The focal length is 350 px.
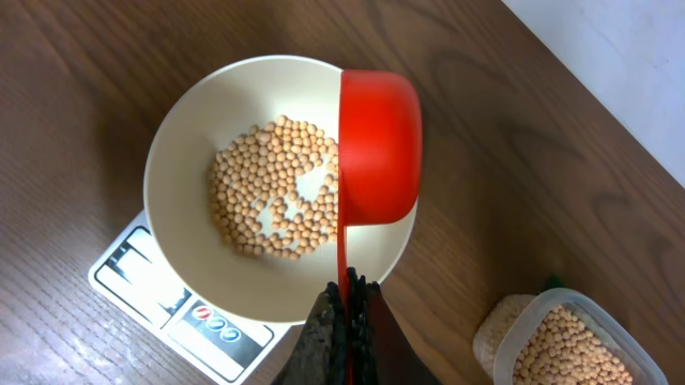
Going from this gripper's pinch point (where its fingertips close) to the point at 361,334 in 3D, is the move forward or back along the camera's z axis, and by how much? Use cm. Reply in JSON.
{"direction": "back", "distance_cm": 2.3}

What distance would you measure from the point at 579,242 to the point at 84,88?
50.5 cm

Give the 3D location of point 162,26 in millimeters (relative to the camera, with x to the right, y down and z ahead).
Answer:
(-155, -144, 301)

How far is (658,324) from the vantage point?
0.39m

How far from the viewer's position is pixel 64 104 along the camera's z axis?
283 mm

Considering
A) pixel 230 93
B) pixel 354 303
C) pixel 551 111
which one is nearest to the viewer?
pixel 354 303

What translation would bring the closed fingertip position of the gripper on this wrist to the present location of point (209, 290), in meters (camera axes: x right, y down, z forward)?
(-0.079, 0.026, 0.115)

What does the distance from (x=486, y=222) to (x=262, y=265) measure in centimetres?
22.9

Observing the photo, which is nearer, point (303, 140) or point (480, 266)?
point (303, 140)

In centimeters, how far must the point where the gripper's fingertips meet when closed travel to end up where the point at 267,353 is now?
22.5

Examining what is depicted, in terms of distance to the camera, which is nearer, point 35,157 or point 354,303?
point 354,303

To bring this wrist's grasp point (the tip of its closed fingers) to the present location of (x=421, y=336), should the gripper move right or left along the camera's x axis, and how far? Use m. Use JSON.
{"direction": "right", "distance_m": 0.080}

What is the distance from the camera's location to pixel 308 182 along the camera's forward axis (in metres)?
0.28

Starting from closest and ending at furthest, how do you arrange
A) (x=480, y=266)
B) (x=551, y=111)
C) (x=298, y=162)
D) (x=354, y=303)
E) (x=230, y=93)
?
(x=354, y=303)
(x=230, y=93)
(x=298, y=162)
(x=480, y=266)
(x=551, y=111)

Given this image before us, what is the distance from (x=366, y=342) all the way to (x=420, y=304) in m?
0.29

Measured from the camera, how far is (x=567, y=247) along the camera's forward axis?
373 millimetres

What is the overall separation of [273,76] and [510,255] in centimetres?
29.2

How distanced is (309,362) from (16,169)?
13.00 inches

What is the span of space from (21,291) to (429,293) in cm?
34.5

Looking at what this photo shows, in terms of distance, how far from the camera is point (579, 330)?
314 millimetres

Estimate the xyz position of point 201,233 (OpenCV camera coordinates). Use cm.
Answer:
(-9.6, 3.0, 24.3)

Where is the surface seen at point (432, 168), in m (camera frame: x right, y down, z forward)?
(0.093, -0.022, 0.346)

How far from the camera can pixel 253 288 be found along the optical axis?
238 mm

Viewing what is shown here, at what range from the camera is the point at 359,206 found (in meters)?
0.11

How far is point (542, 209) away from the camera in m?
0.37

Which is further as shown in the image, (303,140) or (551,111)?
(551,111)

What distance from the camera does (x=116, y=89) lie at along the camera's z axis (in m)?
0.29
